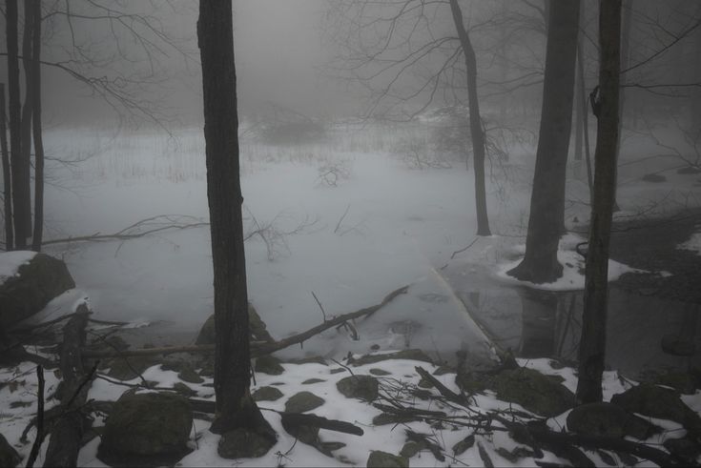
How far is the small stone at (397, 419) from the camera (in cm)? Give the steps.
Opposite edges: (371, 423), (416, 418)
Actual span ≈ 39.7 cm
Apparent span = √((416 − 371)² + (423 − 418)²) = 45 px
Focal length ≈ 440 px
Distance = focal length × actual span / apparent span = 440 × 39.7 / 45 = 388.2 cm
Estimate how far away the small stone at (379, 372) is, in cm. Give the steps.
Opposite edges: (369, 371), (391, 373)
Actual span ≈ 25.8 cm
Apparent span = √((391 − 369)² + (373 − 371)²) = 22 px
Distance = focal length × actual span / apparent span = 440 × 25.8 / 22 = 516.0 cm
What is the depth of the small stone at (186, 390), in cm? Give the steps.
Opposite edges: (173, 384), (196, 395)
Actual span ≈ 26.0 cm
Apparent span = √((196 − 173)² + (395 − 384)²) = 25 px
Distance = focal length × actual span / apparent span = 440 × 26.0 / 25 = 457.6 cm
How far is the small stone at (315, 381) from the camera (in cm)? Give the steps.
Opposite edges: (301, 383), (324, 379)
Actual span ≈ 25.4 cm
Apparent span = √((324 − 301)² + (383 − 379)²) = 23 px
Distance = focal length × actual span / apparent span = 440 × 25.4 / 23 = 485.9 cm
